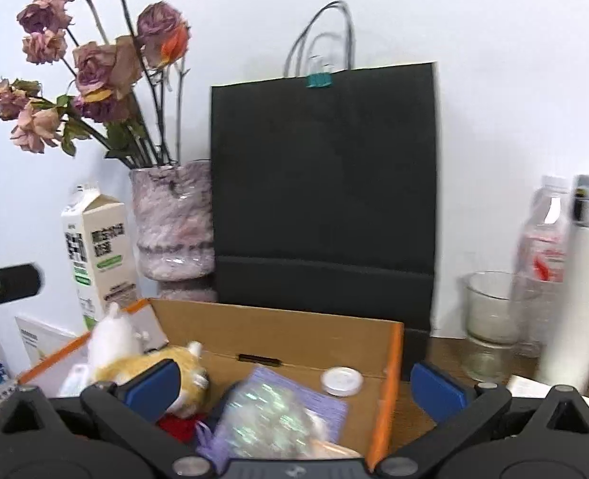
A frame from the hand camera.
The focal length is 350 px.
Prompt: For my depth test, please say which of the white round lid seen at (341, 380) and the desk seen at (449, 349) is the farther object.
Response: The desk

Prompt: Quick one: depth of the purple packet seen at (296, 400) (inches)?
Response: About 8.8 inches

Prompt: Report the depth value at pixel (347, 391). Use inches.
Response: About 13.1 inches

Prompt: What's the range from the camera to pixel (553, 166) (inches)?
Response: About 13.7 inches

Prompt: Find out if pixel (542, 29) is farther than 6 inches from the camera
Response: Yes

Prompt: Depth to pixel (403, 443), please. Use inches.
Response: About 10.4 inches

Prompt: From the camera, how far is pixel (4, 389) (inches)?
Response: About 37.7 inches

